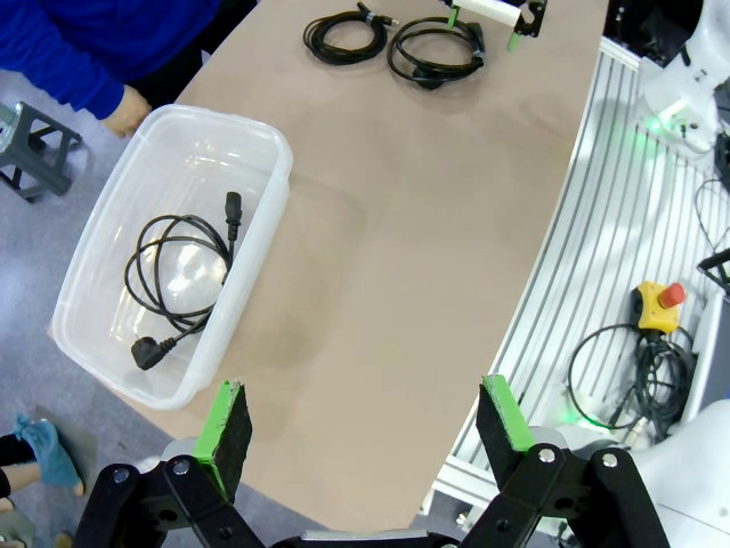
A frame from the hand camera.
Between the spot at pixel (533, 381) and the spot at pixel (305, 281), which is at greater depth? the spot at pixel (533, 381)
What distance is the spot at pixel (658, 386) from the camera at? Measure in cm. roughly 60.9 cm
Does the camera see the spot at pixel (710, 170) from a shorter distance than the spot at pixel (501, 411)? no
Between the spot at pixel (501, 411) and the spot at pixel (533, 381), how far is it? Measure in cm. roughly 58.2 cm
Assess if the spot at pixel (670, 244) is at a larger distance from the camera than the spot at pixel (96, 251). yes
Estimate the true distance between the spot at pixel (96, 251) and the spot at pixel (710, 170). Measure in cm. roughly 117.8 cm
